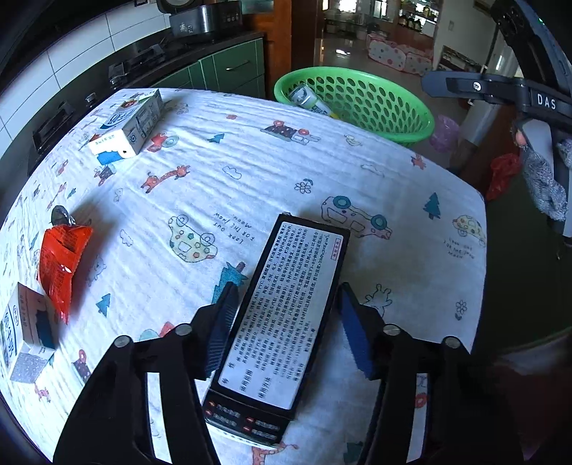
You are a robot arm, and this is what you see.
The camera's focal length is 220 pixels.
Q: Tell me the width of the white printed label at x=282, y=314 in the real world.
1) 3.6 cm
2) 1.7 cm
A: 1
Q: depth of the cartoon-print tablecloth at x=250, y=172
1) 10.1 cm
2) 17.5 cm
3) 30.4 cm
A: 2
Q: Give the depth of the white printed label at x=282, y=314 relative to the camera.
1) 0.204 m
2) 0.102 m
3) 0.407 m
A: 2
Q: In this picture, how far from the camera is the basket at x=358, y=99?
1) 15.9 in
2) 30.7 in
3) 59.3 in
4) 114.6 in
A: 1
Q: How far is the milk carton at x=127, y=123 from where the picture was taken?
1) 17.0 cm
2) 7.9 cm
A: 1
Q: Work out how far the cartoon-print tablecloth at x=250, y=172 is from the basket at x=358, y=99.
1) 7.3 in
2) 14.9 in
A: 2
